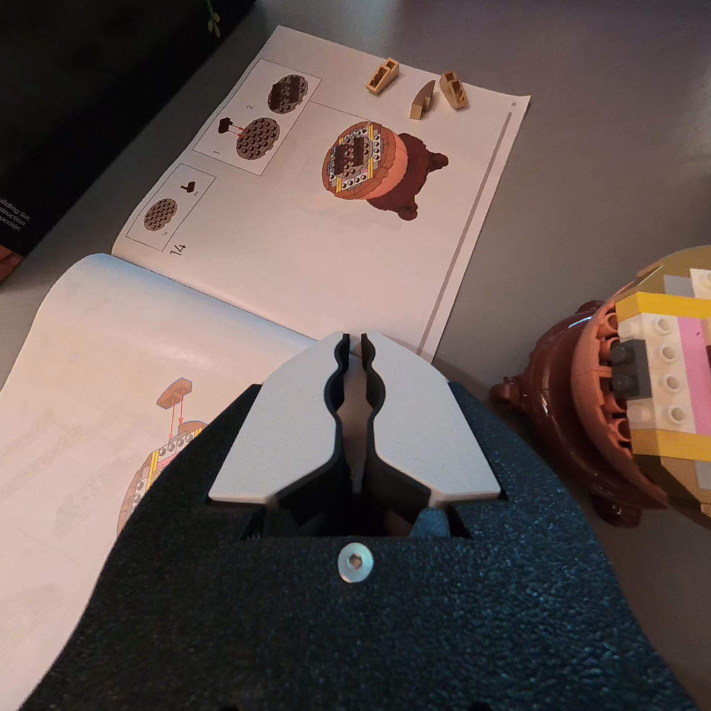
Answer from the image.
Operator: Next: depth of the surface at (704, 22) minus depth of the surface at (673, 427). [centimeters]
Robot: I'd say 13.3 centimeters.
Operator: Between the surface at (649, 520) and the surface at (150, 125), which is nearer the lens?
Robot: The surface at (649, 520).
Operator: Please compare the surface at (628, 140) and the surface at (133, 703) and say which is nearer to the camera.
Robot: The surface at (133, 703) is the nearer one.
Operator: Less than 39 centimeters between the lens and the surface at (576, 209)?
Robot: Yes
